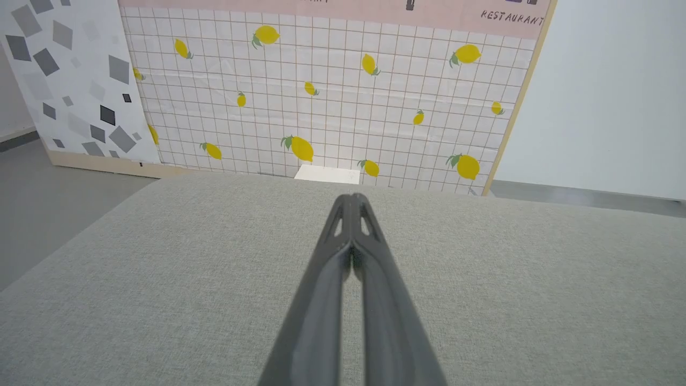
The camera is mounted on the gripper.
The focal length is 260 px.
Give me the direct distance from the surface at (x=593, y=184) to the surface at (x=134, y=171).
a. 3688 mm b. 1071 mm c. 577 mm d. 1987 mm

d. 1987 mm

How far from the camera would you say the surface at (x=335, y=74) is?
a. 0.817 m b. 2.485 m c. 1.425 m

a. 0.817 m

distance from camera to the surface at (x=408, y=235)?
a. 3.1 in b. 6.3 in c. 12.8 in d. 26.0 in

c. 12.8 in

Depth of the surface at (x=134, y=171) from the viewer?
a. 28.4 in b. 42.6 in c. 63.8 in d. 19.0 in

b. 42.6 in

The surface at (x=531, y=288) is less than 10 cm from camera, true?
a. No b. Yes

a. No

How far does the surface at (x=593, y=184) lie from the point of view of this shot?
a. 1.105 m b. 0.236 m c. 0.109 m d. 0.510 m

a. 1.105 m

